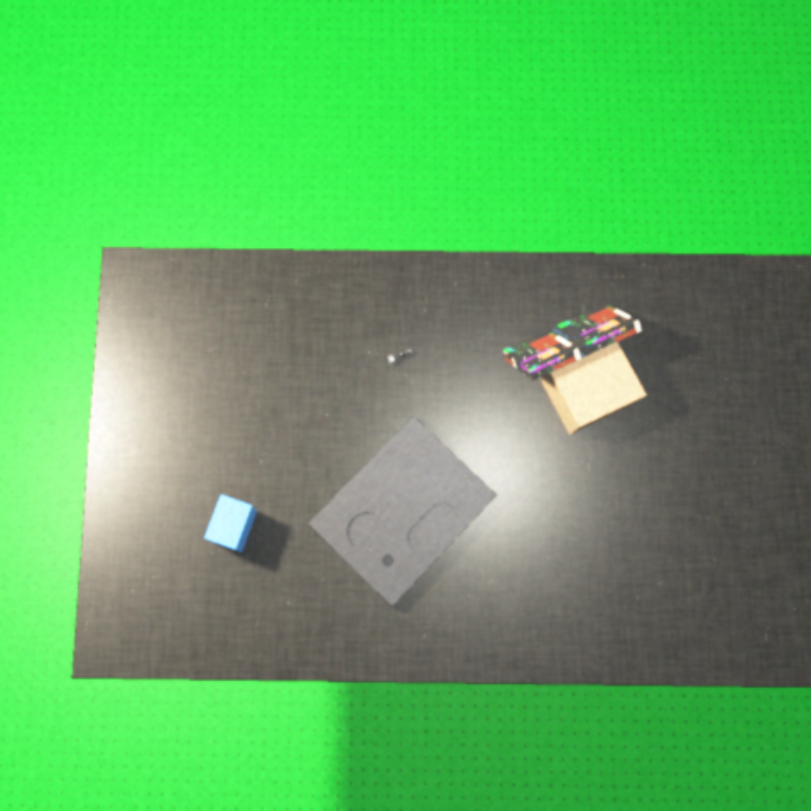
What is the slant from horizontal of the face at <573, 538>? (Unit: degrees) 0
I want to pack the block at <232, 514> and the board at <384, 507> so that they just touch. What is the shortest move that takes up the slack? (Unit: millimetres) 63
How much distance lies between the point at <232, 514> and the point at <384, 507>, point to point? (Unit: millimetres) 176
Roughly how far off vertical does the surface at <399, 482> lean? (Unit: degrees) 90
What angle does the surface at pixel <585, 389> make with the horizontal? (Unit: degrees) 0
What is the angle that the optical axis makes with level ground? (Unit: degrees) 78
